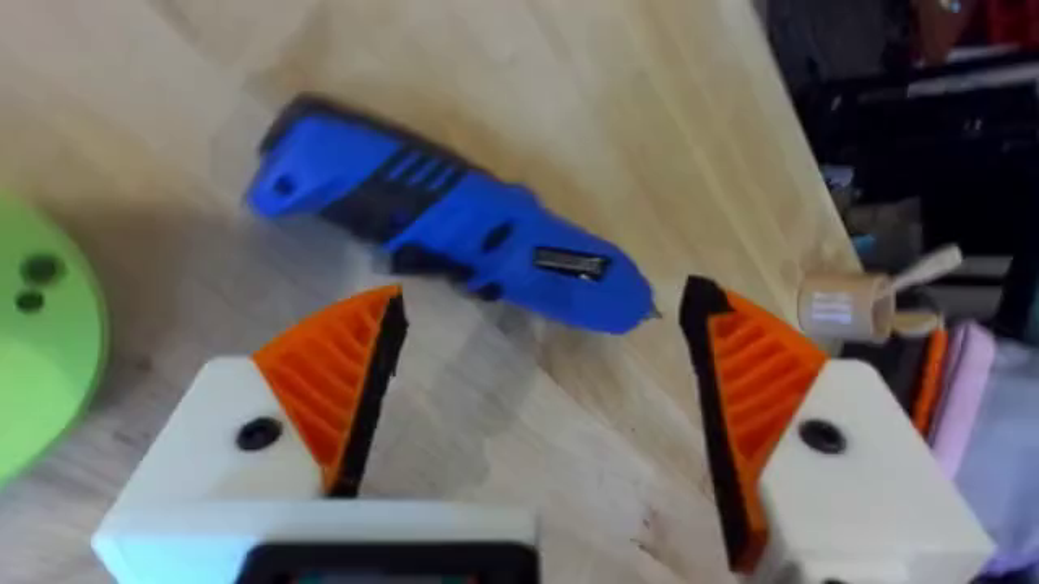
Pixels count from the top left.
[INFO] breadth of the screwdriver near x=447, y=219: 1.8 inches
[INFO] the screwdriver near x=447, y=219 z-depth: 9.1 inches
